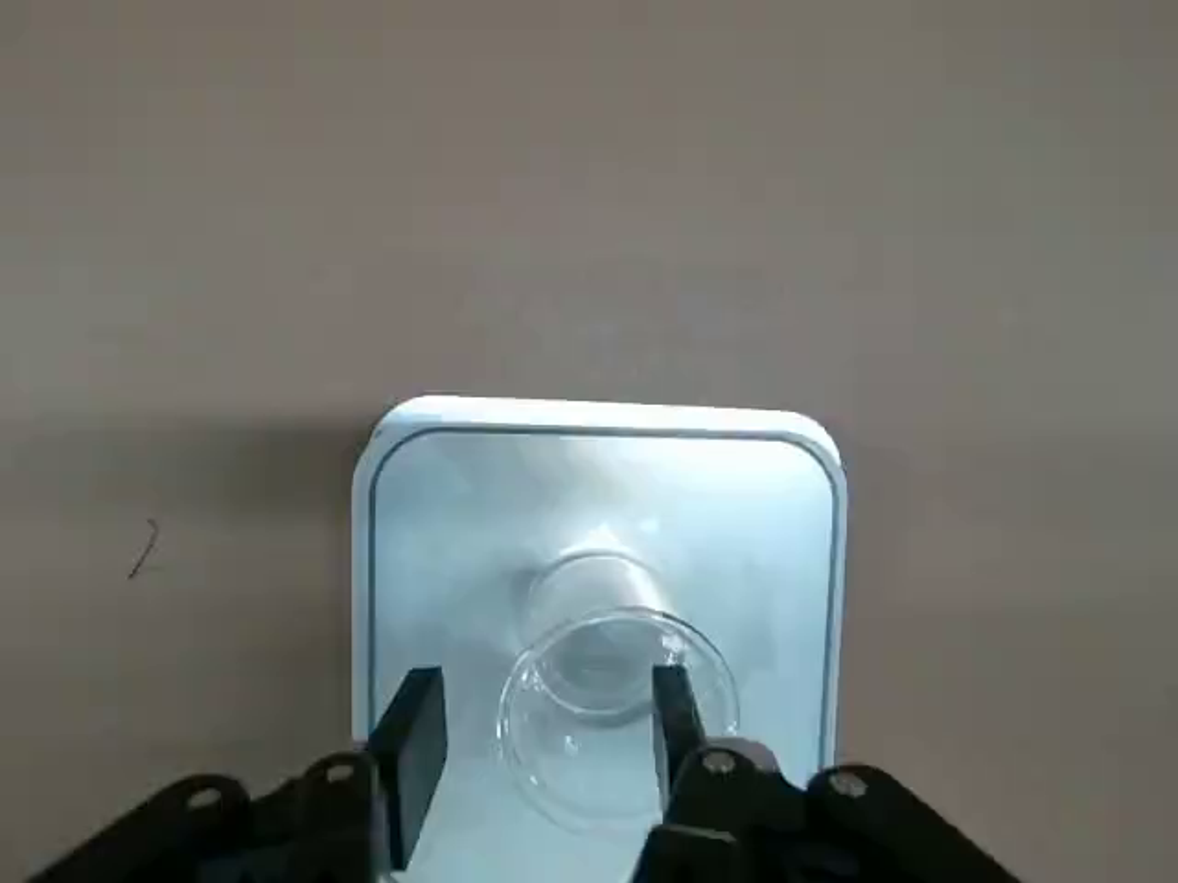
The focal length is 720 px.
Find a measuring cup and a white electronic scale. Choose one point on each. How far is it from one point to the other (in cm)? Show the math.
Measuring cup: at (617, 720), depth ≈ 20.6 cm
White electronic scale: at (433, 497), depth ≈ 20.0 cm
Difference in the image plane ≈ 8.3 cm
Depth difference = 20.6 - 20.0 = 0.6 cm
Total distance = √(difference in the image plane² + depth difference²) = √(8.3² + 0.6²) = 8.3 cm
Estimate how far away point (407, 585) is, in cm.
20.1
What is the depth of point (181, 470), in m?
0.227
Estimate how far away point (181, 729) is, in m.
0.232
